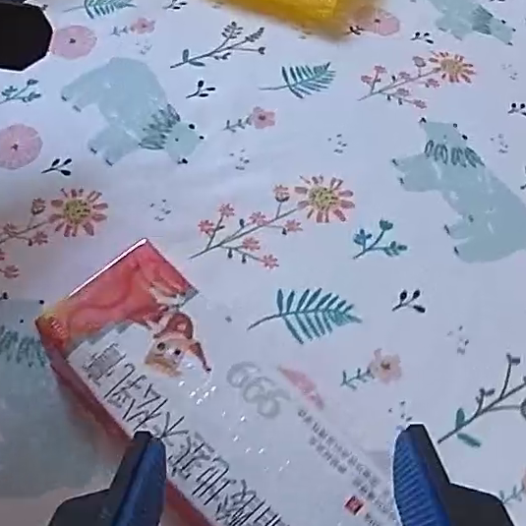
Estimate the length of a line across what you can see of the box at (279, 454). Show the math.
True size ~ 3.9 cm
Opposite edges: (205, 525), (320, 416)
Apparent size = sqrt((320 - 205)**2 + (525 - 416)**2) = 158 px
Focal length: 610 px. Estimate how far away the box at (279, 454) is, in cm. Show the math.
Distance = focal length * true size / apparent size = 610 * 3.9 / 158 = 15.1 cm
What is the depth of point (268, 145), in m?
0.216
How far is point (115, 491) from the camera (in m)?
0.098
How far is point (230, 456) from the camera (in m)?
0.141
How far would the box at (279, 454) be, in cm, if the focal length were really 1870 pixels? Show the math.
Distance = focal length * true size / apparent size = 1870 * 3.9 / 158 = 46.2 cm
